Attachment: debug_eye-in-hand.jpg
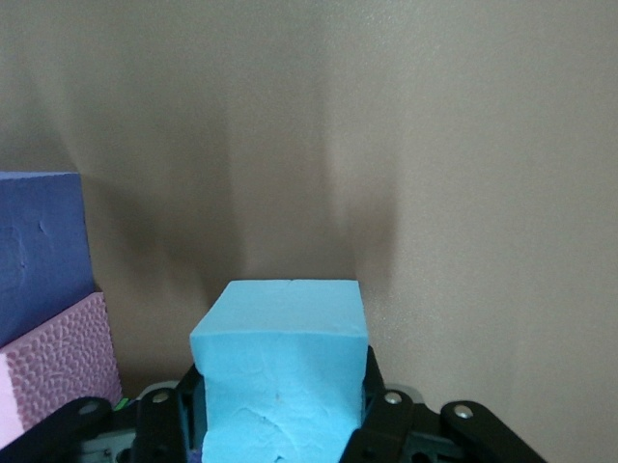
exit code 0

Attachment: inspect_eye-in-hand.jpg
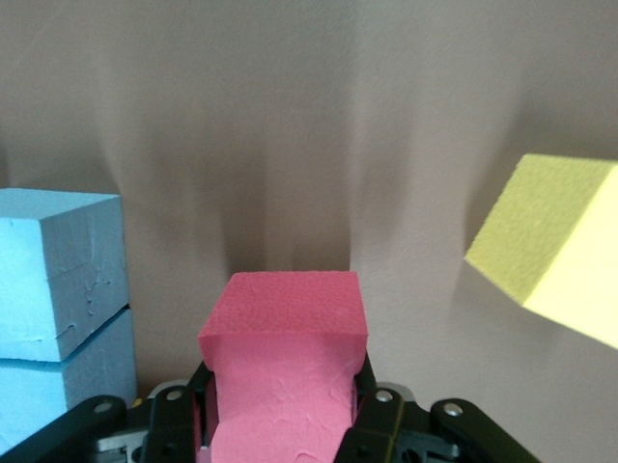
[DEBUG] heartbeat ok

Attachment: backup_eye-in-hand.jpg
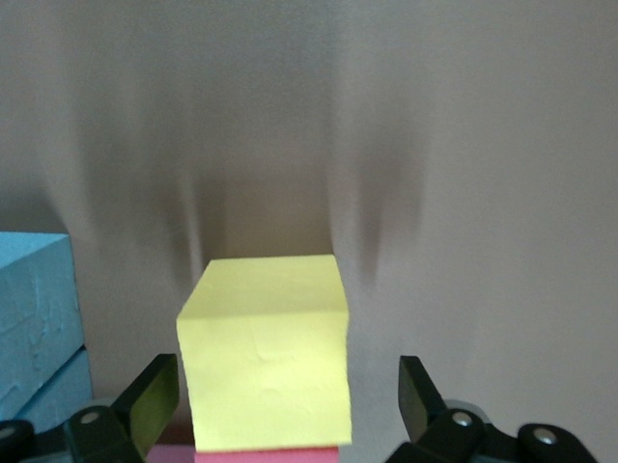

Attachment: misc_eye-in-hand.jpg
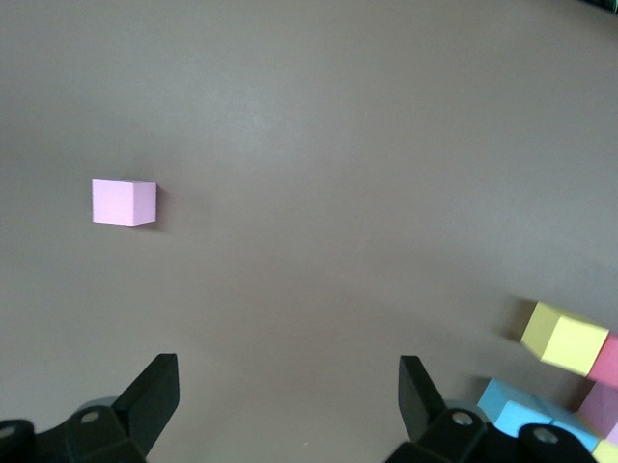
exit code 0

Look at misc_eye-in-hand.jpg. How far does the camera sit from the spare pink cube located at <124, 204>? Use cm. Looks like 51.2 centimetres.
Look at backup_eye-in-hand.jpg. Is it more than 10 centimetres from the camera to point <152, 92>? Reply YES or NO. YES
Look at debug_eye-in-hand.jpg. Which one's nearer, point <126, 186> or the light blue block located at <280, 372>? The light blue block located at <280, 372> is closest.
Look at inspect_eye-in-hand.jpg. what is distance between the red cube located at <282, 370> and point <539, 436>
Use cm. Approximately 19.3 centimetres.
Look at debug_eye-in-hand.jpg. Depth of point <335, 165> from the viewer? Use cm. Around 16.9 centimetres.
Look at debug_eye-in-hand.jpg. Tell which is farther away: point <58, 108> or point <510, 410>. Point <510, 410> is the more distant one.
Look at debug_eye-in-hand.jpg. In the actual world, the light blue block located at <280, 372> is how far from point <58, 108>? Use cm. Somewhere around 15.2 centimetres.
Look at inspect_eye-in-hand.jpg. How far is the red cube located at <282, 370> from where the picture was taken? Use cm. It's roughly 13.2 centimetres from the lens.
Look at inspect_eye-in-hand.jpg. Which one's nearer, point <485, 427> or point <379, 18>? Point <485, 427>, I think.
